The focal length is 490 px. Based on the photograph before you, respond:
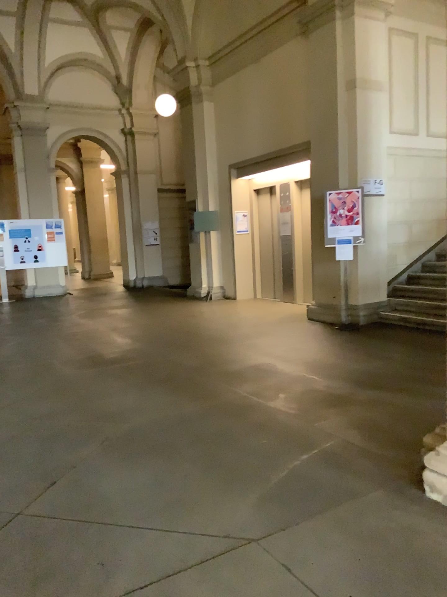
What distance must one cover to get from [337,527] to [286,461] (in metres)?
0.66

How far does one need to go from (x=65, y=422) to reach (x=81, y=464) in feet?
2.47

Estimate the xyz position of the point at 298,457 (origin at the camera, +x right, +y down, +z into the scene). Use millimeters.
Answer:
(428, 934, 2801)

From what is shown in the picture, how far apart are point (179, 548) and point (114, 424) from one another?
1.50 metres

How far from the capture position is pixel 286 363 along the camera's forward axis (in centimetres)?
473

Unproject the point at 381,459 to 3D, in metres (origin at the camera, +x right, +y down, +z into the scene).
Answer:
(0.87, 0.91, 2.70)

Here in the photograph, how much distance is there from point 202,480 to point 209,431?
65 centimetres

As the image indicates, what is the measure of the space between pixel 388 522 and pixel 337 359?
2.71 metres

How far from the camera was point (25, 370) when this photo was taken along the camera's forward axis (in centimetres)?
491

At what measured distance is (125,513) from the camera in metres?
2.31

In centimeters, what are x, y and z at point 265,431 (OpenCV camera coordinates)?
(28, 90, 319)

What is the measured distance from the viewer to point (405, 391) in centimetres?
376

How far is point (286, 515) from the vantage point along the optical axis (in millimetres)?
2227

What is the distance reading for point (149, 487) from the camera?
8.32 ft

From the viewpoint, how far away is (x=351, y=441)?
297 centimetres

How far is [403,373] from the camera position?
4.22m

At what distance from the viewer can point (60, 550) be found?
2049 mm
